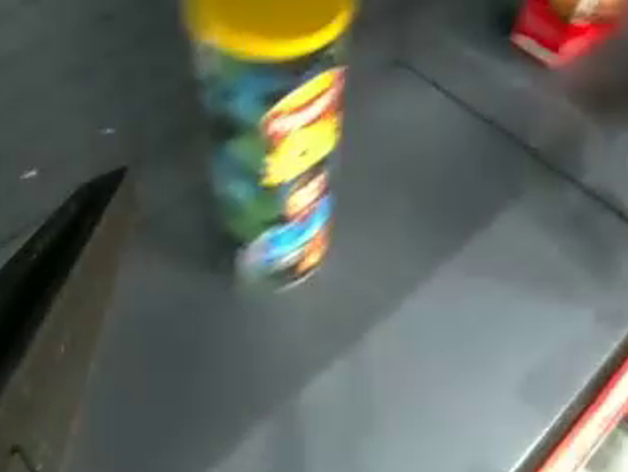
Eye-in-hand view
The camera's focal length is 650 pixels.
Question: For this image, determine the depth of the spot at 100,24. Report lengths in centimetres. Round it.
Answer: ~33 cm

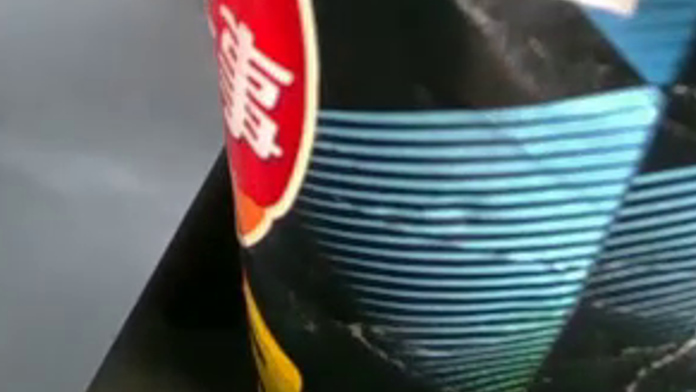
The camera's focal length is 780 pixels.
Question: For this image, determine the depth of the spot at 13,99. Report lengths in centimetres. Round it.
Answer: ~27 cm

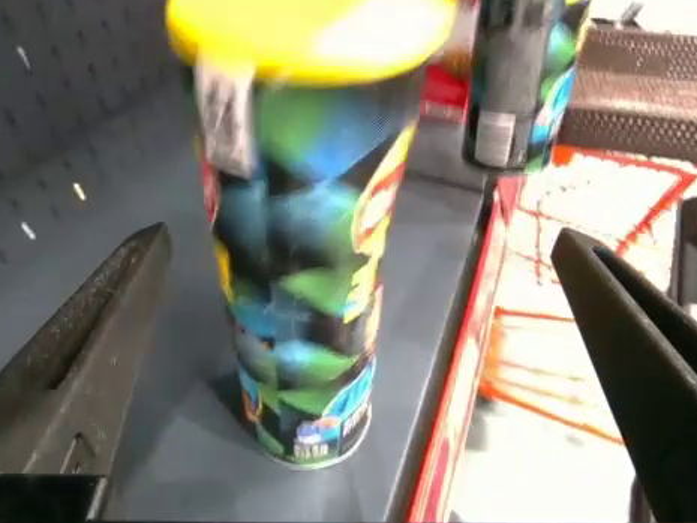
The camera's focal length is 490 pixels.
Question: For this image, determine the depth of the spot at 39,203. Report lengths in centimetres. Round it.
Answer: ~33 cm

